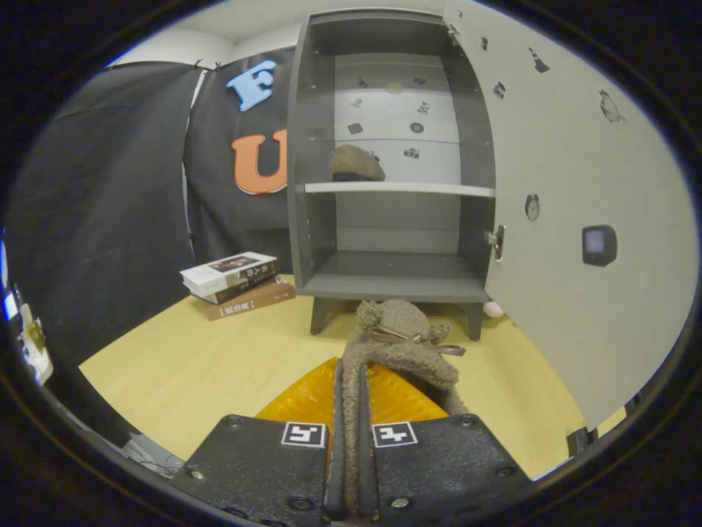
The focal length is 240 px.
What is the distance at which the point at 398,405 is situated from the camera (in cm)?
8.7

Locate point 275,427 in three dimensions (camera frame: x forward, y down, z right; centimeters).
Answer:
(6.1, 6.5, -2.6)

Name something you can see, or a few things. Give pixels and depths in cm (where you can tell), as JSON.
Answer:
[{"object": "wooden table", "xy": [216, 366], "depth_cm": 15.9}, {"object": "fuzzy brown shoe", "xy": [401, 338]}, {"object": "dark grey shoe cabinet", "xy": [393, 282], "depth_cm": 20.0}]

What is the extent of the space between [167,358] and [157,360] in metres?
0.013

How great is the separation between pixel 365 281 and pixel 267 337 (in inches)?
4.36

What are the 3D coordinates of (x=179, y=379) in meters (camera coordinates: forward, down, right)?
(0.134, 0.105, -0.139)

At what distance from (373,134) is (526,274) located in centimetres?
24.3

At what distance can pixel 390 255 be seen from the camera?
278 millimetres

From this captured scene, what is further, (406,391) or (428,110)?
(428,110)

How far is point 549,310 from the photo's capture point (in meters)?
0.088

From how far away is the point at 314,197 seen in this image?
211mm

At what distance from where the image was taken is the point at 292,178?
0.168 m

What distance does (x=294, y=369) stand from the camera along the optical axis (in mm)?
165

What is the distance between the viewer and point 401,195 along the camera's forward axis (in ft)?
0.904

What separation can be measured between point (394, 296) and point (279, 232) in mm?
276

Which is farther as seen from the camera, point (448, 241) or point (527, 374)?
point (448, 241)

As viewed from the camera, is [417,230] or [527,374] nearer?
[527,374]

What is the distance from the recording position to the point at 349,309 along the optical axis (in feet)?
0.864
